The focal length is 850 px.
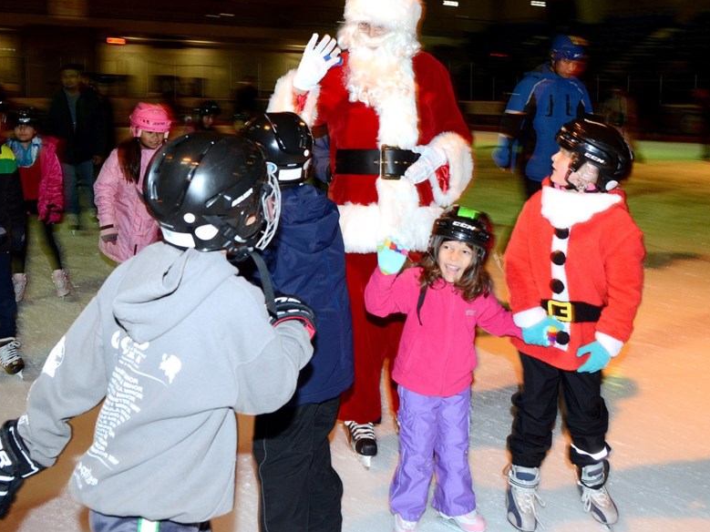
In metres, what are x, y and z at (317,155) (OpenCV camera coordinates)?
(-0.18, -0.53, 4.07)

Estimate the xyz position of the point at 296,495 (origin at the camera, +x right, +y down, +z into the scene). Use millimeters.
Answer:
(-173, 682, 2546)

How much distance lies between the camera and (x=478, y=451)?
3.61m

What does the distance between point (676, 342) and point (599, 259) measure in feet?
7.97

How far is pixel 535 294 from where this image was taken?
9.61 feet

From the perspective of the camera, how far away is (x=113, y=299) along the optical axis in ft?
5.95

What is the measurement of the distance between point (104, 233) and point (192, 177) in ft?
10.2

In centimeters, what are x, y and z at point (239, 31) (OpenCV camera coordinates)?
(-373, -757, 2745)

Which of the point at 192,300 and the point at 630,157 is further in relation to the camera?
the point at 630,157

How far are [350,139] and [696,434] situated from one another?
199 centimetres

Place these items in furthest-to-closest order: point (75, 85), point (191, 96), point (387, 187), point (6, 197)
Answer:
point (191, 96) → point (75, 85) → point (6, 197) → point (387, 187)

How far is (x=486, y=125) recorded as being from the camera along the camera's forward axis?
23.7 meters

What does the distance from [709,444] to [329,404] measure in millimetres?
1899

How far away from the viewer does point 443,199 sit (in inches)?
144

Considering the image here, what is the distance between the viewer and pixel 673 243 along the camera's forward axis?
786 cm

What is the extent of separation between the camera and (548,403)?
9.86 ft

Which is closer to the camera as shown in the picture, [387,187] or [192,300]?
[192,300]

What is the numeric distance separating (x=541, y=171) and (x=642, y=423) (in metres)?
1.77

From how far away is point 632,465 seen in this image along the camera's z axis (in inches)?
137

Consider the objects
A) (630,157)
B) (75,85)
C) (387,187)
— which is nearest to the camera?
(630,157)

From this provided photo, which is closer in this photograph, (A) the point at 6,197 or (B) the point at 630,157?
(B) the point at 630,157

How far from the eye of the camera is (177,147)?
5.98ft

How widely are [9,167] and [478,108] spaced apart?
21.1m
